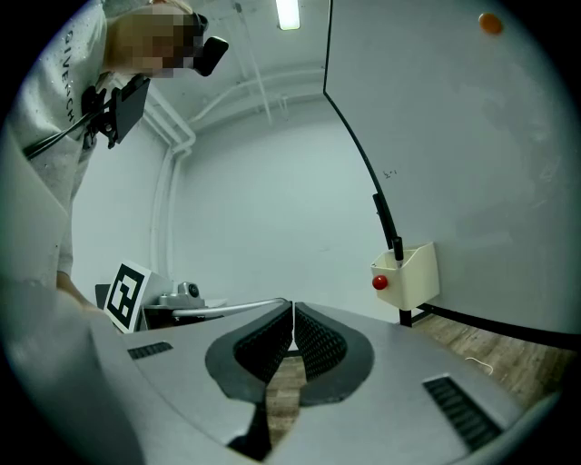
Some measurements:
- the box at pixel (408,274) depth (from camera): 0.20 meters.
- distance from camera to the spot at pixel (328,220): 1.49 meters.
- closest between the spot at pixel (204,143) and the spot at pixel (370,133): The spot at pixel (370,133).
